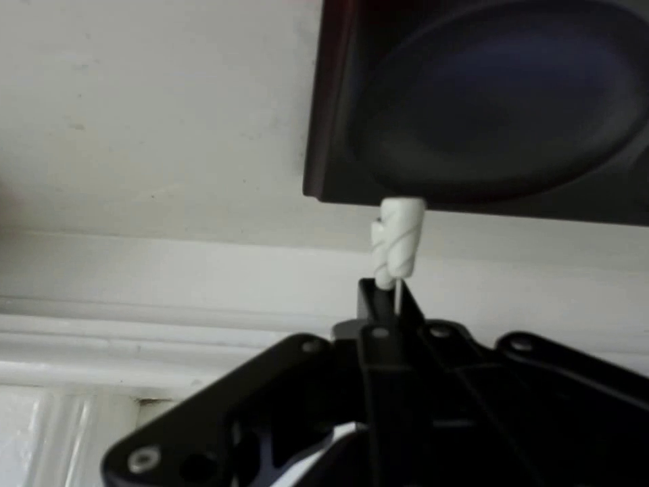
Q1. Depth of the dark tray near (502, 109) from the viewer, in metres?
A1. 0.149 m

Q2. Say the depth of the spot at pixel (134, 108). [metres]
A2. 0.167 m

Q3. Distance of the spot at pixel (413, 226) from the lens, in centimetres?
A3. 15.0 cm

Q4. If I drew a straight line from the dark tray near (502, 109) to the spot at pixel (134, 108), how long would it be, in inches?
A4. 4.7 in

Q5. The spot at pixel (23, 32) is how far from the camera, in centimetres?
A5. 13.8 cm

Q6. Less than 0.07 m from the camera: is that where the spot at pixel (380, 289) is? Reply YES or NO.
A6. NO

